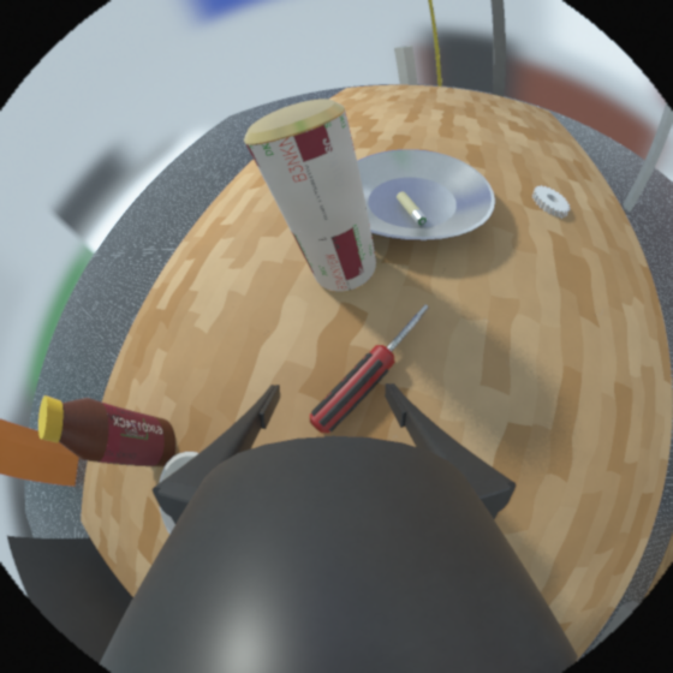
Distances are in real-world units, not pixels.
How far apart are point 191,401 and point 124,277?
2390 millimetres

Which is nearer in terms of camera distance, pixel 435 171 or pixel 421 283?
pixel 421 283

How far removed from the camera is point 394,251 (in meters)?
0.204

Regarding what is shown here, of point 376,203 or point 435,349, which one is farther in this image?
point 376,203

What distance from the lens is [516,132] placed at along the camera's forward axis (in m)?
0.265

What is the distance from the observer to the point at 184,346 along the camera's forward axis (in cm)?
21.8

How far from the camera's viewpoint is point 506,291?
0.166 metres

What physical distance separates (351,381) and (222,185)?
91.79 inches

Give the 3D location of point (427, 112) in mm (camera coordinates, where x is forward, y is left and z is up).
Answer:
(333, -179, 443)

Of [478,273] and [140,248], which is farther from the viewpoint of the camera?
[140,248]

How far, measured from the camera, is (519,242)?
180mm

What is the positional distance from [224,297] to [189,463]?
0.639 feet

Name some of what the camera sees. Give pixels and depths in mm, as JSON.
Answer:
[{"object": "can", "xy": [317, 189], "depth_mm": 109}, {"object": "gear", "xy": [547, 204], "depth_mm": 178}, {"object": "battery", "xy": [411, 208], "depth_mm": 203}, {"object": "screwdriver", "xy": [358, 382], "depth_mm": 148}, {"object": "plate", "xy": [429, 188], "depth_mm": 224}, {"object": "bottle", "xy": [107, 433], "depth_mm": 114}]

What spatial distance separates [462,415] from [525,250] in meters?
0.162

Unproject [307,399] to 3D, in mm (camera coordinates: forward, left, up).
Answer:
(170, 20, -44)

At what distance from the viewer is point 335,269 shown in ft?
0.552

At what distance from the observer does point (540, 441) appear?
0.119m

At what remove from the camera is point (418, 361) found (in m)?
0.163
